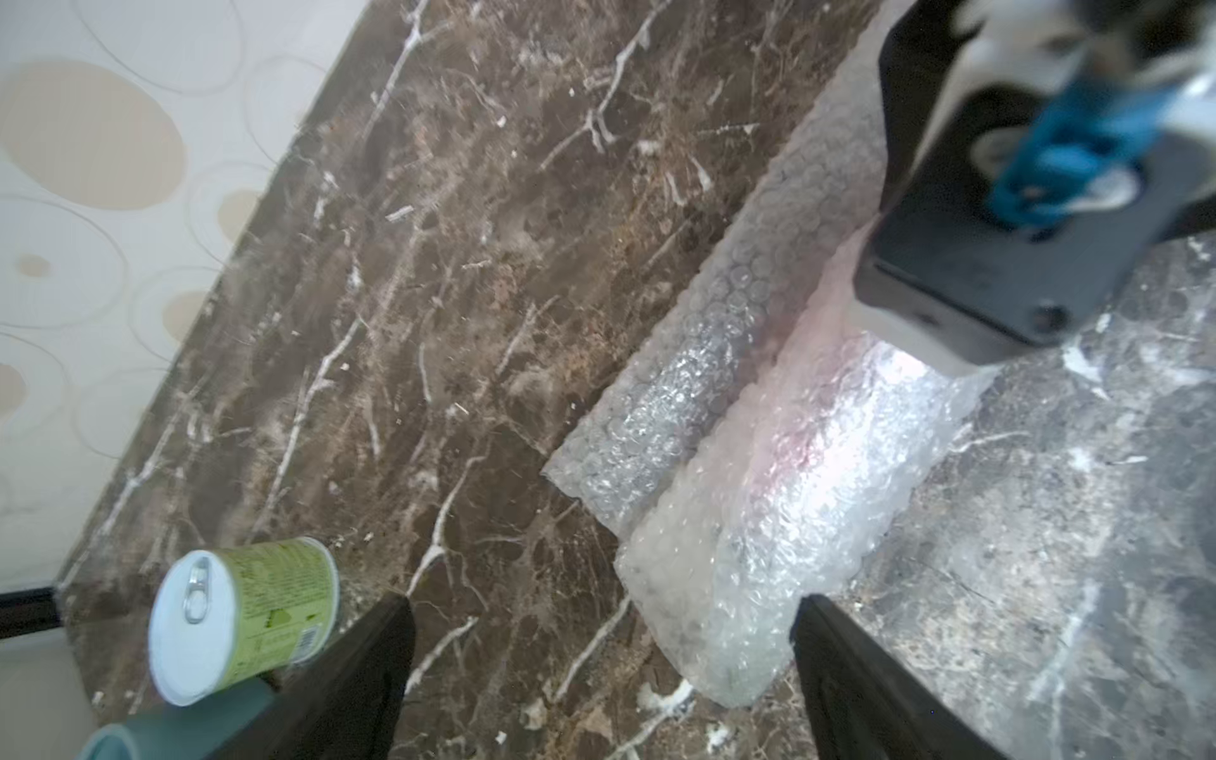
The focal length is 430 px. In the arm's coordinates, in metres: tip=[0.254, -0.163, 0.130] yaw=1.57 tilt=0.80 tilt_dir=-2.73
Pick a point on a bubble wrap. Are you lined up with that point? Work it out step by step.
Bubble wrap: at (762, 529)
Going straight down, the gripper lands at: (676, 571)
Gap right in the image ~ 0.031 m
Gap up in the image ~ 0.015 m
Image right, in the arm's axes = (cos(yaw), sin(yaw)) = (cos(1.57), sin(1.57)) = (0.001, 1.000)
Image up, in the arm's axes = (-sin(yaw), cos(yaw)) = (-1.000, 0.001)
Move = gap right * image right + gap up * image up = 0.031 * (0.001, 1.000) + 0.015 * (-1.000, 0.001) = (-0.015, 0.031) m
New position = tip + move = (0.254, -0.163) + (-0.015, 0.031) = (0.239, -0.132) m
Length of the move = sqrt((-0.015)**2 + 0.031**2) = 0.034 m
Lined up (within 0.02 m)? 0.034 >= 0.02, so no
